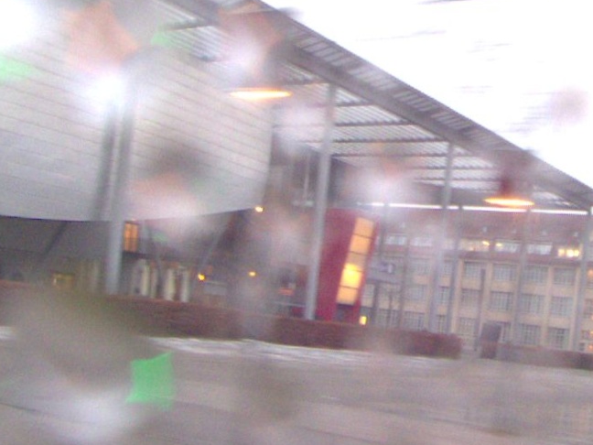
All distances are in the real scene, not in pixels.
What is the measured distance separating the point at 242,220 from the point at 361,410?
161ft

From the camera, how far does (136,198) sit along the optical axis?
157 ft

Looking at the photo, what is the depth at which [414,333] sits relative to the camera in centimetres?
4768

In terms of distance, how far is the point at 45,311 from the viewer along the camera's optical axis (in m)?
30.0

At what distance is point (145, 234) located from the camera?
67955mm

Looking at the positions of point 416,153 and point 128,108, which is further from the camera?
point 128,108

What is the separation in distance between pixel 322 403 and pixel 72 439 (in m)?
5.84

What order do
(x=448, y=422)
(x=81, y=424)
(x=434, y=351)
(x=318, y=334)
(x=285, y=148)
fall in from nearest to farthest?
1. (x=285, y=148)
2. (x=81, y=424)
3. (x=448, y=422)
4. (x=318, y=334)
5. (x=434, y=351)

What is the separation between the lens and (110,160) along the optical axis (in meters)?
46.2

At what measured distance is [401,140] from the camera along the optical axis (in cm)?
629

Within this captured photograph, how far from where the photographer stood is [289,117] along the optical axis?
8.16 m

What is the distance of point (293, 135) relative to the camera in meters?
8.23

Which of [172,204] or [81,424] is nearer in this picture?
[81,424]

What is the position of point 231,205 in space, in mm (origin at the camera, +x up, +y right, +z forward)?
(836, -3647, 54251)

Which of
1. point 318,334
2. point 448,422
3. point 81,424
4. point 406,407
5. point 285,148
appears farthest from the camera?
point 318,334

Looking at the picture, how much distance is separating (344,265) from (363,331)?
34984mm

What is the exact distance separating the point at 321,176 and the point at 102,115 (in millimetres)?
16861

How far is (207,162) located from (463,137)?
4653 cm

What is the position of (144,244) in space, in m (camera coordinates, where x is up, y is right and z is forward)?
(-1.64, -10.94, 68.06)

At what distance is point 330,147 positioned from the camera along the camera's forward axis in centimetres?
5869

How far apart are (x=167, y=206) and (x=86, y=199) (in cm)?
516

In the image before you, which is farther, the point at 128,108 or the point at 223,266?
the point at 223,266

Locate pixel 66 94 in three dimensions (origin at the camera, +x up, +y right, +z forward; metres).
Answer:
(5.47, -10.37, 44.20)
